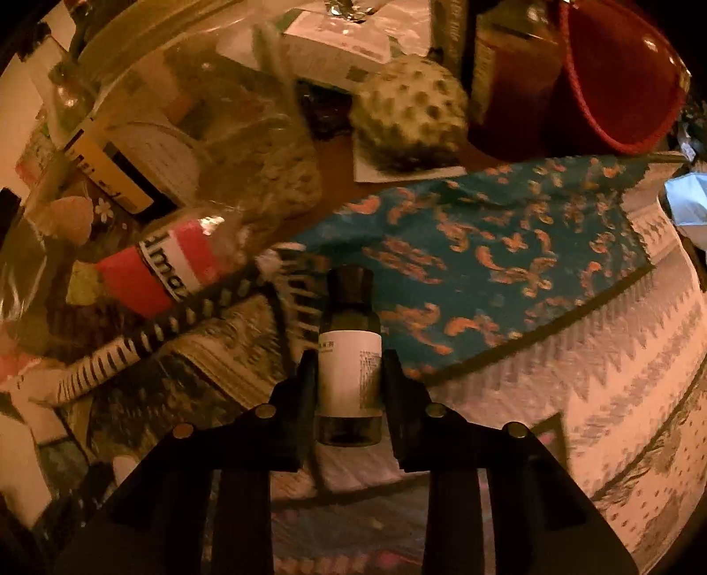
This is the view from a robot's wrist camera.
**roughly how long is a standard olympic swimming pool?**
50 metres

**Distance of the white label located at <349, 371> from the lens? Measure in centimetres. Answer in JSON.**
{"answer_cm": 10.1}

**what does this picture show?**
a black two-fingered gripper at a small dark bottle over patterned fabric, with bags and other clutter around it.

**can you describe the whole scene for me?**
a black gripper is at a small dark bottle with a pale label, above a surface covered in patterned cloths, one of them teal with orange designs. behind it there's a bumpy greenish round object, a red container and some clear plastic bags with things in them. the lighting is dim and warm, and the place looks pretty cluttered.

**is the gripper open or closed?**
it's partly open, with its fingers on either side of a small bottle.

